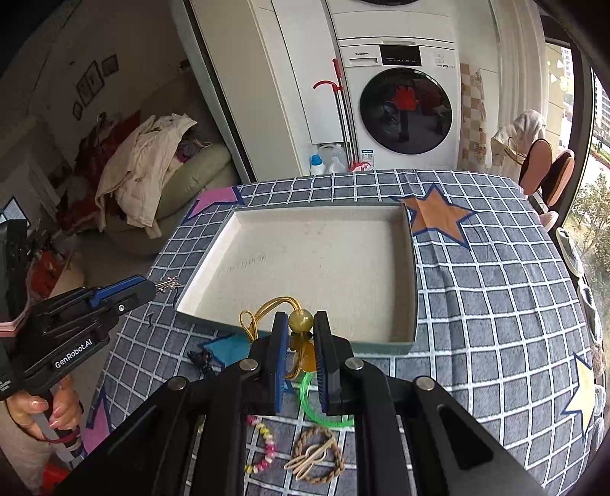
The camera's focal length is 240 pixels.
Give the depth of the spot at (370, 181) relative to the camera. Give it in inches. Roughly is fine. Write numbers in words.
Seventeen inches.
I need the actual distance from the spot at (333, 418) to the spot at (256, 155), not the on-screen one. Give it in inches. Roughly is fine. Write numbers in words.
Forty-five inches.
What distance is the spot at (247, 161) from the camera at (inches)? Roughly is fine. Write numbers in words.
Forty-five inches.
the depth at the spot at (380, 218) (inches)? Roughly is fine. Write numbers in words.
Thirteen inches.
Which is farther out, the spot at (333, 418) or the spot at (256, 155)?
The spot at (256, 155).
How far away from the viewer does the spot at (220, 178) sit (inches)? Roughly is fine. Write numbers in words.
Forty-three inches.
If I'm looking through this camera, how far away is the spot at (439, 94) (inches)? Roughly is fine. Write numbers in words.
Thirty-one inches.
